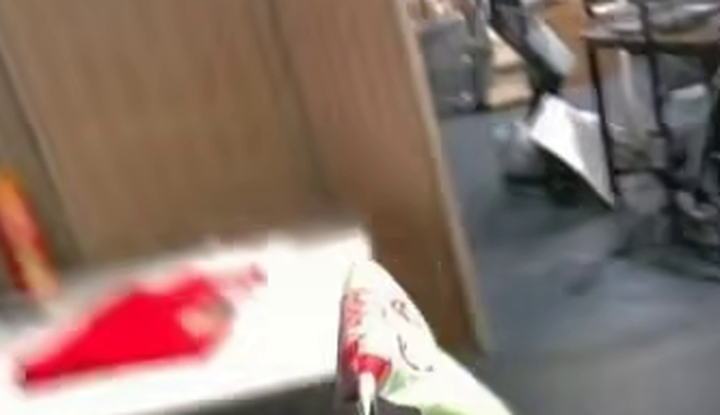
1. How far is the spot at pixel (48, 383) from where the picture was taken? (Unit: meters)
0.774
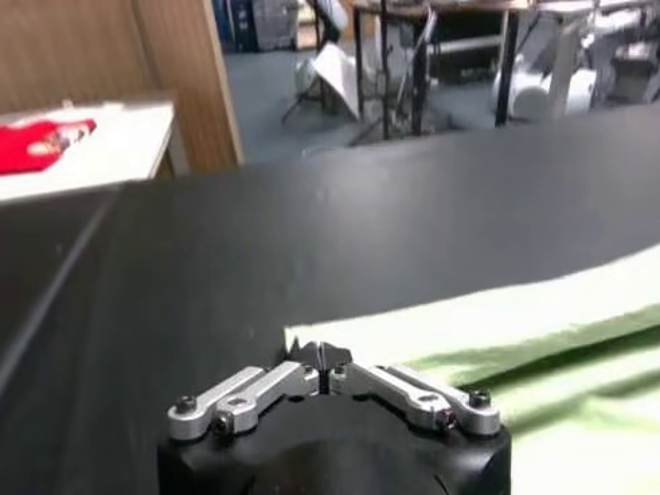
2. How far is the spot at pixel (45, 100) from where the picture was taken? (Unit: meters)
1.193
